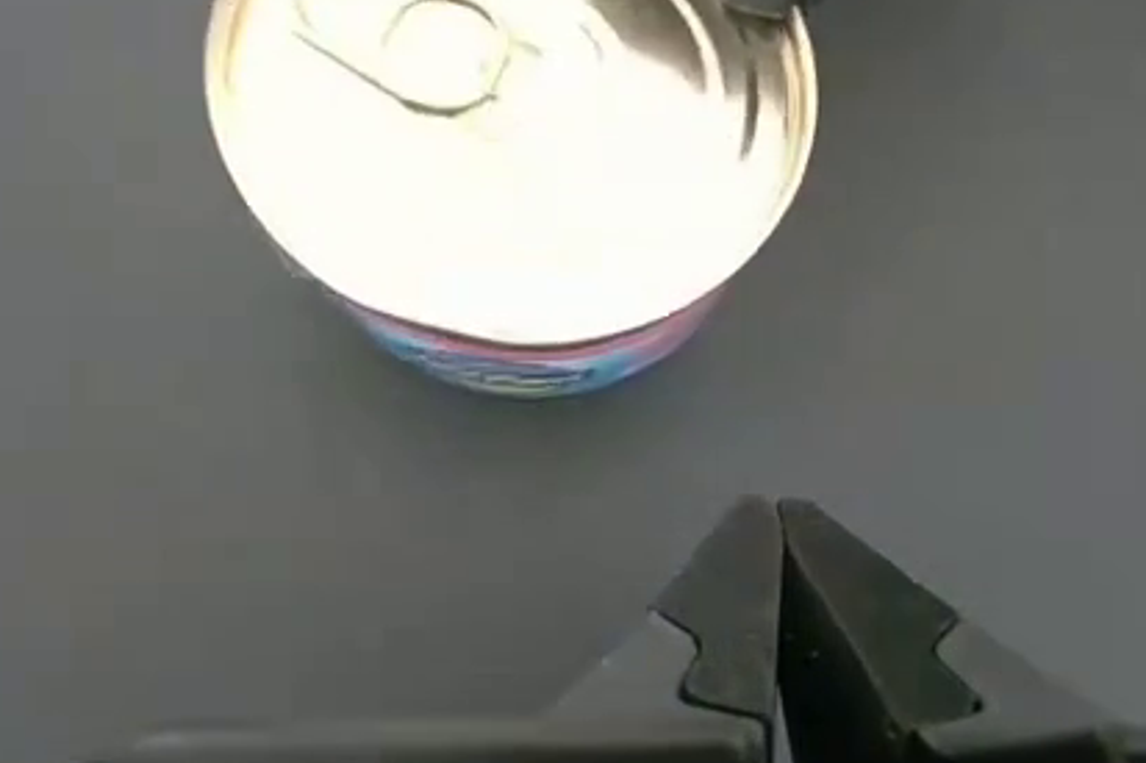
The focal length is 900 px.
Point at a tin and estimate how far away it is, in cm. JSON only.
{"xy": [514, 126], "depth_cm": 12.1}
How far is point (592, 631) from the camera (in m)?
0.157
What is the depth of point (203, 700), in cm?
14.5
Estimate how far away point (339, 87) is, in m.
0.116
